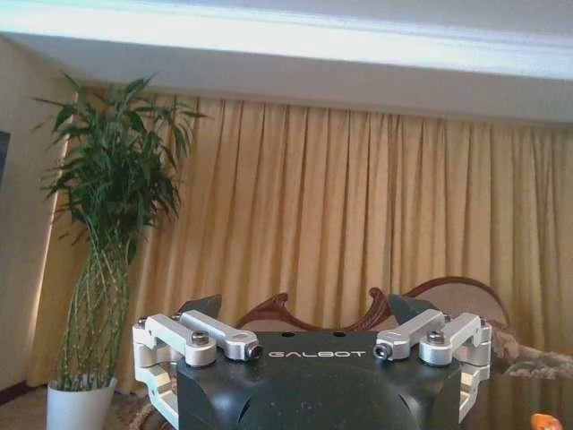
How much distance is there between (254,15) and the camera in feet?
6.69

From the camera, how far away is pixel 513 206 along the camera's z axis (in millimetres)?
2760

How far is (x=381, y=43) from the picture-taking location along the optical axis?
6.717 feet

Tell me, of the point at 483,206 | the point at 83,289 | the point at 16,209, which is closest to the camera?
the point at 83,289

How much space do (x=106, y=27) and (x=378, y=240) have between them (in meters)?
2.23

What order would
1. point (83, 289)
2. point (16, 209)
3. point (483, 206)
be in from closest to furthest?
point (83, 289)
point (16, 209)
point (483, 206)

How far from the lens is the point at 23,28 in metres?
2.05

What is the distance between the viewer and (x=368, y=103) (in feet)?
8.49

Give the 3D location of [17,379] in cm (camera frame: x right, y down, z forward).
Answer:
(-186.7, 110.4, 242.2)

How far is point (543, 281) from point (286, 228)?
6.617ft

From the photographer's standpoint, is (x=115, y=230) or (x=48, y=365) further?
(x=48, y=365)

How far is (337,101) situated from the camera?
266.3 cm

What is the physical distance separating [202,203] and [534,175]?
261.8 cm

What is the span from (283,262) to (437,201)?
1295 millimetres

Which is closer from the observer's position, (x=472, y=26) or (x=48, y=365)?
(x=472, y=26)

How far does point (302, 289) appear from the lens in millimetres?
2617

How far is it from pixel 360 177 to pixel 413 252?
2.311 ft

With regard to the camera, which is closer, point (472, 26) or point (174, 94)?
point (472, 26)

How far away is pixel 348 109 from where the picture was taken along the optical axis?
2.81 metres

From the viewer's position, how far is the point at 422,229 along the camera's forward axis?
274.2 centimetres

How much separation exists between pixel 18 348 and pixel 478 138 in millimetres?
3760

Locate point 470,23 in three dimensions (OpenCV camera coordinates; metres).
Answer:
(1.032, -1.107, 1.980)

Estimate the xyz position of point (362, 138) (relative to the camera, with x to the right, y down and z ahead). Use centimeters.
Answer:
(58.7, -64.2, 279.4)
